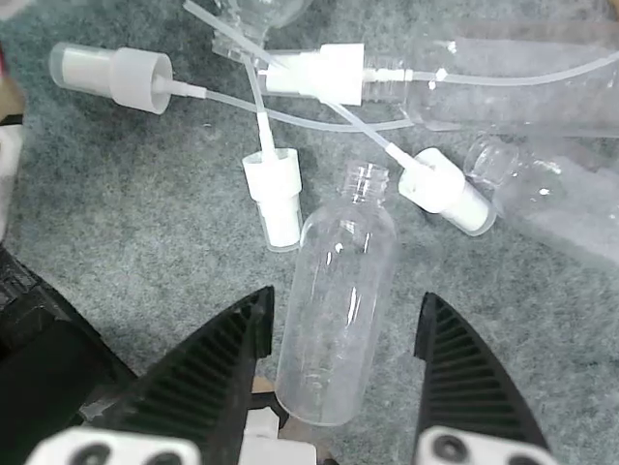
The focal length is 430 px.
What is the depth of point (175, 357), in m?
0.100
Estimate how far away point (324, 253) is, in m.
0.205
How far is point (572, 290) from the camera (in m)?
0.216
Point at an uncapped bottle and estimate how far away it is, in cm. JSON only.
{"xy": [339, 281], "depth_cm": 20.9}
